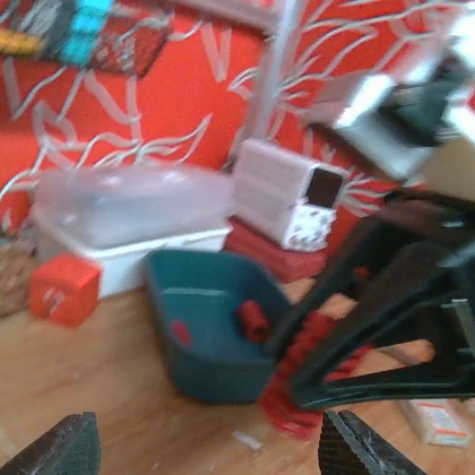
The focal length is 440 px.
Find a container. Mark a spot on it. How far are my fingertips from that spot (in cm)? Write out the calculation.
Where the fingertips would meet: pixel (208, 431), depth ~ 9.5 cm
Container: pixel (111, 208), depth ~ 52.3 cm
Forward = object depth - fingertip depth = 52.3 - 9.5 = 42.8 cm
Right of the fingertips ~ -11.2 cm
Down from the fingertips ~ -11.4 cm
Straight-line distance = sqrt(forward**2 + right**2 + down**2) = sqrt(42.8**2 + (-11.2)**2 + (-11.4)**2) = 45.7 cm
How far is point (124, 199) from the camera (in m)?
0.533
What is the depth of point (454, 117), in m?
0.146
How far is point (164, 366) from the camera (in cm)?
47.1
